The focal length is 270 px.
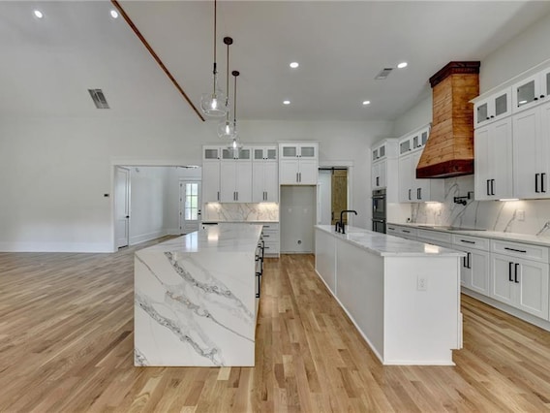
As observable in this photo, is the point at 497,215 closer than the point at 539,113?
No

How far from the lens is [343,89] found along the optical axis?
5419 millimetres

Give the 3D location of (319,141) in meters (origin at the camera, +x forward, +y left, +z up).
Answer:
(7.20, -1.13, 1.70)

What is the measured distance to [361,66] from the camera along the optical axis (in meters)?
4.56

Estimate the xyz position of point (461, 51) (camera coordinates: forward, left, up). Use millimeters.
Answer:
(4148, -2721, 2265)

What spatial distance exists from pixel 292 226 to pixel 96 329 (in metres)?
5.33

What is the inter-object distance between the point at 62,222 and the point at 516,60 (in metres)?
9.71

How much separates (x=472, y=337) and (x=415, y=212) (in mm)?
3911

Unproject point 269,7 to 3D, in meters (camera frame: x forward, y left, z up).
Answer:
(3.25, 0.07, 2.36)

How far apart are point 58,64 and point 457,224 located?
27.1 feet

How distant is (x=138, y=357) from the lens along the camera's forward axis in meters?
2.07

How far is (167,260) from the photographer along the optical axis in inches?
81.3

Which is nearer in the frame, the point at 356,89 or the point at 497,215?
the point at 497,215

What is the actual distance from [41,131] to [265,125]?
232 inches

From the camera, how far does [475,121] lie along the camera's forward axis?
13.5 feet

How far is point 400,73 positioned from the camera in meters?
4.79

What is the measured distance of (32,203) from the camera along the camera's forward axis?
22.9 feet

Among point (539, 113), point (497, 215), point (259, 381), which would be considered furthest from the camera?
point (497, 215)

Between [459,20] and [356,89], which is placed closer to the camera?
[459,20]

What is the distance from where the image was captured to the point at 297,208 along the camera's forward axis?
7.47 meters

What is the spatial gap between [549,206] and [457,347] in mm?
2432

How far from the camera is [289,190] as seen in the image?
24.4ft

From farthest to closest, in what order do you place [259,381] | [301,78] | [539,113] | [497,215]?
[301,78] → [497,215] → [539,113] → [259,381]
